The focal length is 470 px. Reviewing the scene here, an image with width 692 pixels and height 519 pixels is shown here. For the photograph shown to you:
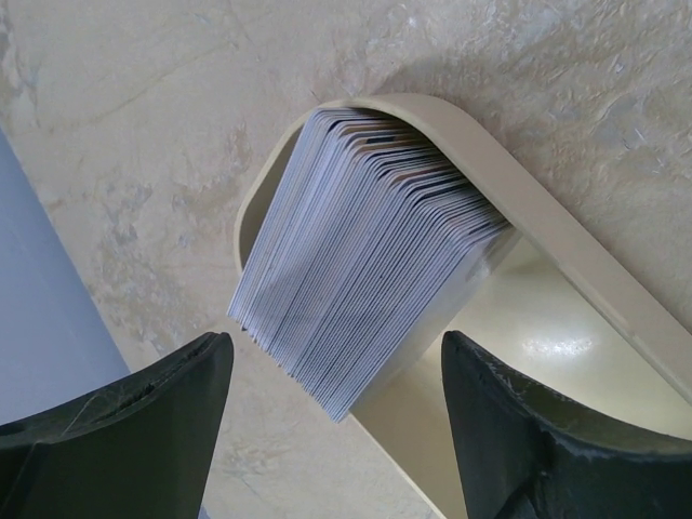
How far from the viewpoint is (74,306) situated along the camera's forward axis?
1.206ft

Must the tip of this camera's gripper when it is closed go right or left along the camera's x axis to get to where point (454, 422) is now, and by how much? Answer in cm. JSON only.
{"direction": "right", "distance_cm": 3.4}

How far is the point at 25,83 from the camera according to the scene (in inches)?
11.30

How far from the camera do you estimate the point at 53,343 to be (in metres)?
0.363

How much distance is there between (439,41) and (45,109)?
0.827 feet

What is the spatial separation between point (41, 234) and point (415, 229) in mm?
341

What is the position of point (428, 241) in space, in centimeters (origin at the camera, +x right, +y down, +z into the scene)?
(2.1, -0.4, 11.6)

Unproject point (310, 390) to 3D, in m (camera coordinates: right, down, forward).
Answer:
(-0.012, 0.045, 0.159)

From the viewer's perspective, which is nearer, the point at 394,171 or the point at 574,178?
the point at 394,171

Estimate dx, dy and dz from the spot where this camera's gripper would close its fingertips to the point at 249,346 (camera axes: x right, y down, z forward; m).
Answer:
(-0.051, 0.023, 0.117)

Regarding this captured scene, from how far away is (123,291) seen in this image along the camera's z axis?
0.315 m

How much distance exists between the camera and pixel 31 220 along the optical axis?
353 millimetres

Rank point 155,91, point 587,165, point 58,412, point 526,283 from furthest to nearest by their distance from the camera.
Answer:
point 155,91, point 526,283, point 587,165, point 58,412

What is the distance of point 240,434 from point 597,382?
22.4 centimetres

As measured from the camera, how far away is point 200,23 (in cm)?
20.0

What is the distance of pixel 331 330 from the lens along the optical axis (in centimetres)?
14.4

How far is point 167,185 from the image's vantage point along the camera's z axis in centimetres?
25.1

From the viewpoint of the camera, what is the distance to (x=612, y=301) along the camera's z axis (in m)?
0.116

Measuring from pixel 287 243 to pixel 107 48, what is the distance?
0.173 metres

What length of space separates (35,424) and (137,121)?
0.205 meters

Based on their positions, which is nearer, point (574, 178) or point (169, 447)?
point (169, 447)

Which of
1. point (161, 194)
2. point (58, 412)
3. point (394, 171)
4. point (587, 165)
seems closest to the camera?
point (58, 412)

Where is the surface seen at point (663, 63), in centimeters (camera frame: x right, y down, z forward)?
(8.6, -5.3, 12.3)

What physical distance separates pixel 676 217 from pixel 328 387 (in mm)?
119

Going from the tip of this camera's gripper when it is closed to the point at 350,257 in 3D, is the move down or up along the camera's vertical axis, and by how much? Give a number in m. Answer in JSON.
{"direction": "up", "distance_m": 0.027}

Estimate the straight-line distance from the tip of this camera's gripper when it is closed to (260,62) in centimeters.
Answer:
12.0

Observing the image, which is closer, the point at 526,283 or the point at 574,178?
the point at 574,178
